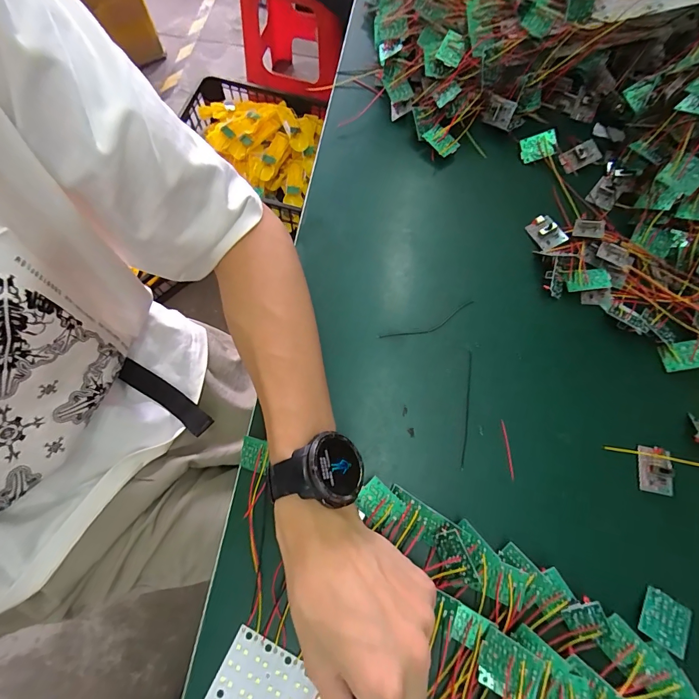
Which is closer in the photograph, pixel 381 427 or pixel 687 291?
pixel 381 427

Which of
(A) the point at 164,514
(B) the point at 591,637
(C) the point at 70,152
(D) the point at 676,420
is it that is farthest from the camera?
(A) the point at 164,514

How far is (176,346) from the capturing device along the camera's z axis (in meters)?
0.437

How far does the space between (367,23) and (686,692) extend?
28.93 inches

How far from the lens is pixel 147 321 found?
427mm

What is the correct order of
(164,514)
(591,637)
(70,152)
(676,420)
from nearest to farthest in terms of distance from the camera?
(70,152), (591,637), (676,420), (164,514)

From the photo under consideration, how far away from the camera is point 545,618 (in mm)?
265

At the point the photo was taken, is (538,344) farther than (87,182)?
Yes

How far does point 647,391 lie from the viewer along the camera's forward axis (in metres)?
0.338

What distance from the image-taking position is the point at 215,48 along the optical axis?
1655mm

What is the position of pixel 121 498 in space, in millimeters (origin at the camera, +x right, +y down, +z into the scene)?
(-234, 153, 379)

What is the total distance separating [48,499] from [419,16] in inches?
24.55

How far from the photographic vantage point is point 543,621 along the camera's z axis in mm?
265

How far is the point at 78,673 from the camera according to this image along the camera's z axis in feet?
2.749

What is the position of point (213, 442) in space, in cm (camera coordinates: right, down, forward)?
(-16.1, 11.1, 43.8)

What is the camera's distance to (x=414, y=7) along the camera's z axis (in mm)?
404

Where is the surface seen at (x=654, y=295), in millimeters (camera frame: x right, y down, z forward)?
(296, -53, 358)

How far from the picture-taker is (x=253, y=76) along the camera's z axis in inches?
49.70

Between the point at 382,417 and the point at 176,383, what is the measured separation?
0.260 meters

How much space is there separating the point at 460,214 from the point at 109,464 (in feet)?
1.450

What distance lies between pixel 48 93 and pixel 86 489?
14.07 inches

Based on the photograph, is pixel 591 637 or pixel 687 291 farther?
pixel 687 291

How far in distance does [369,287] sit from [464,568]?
0.798 feet
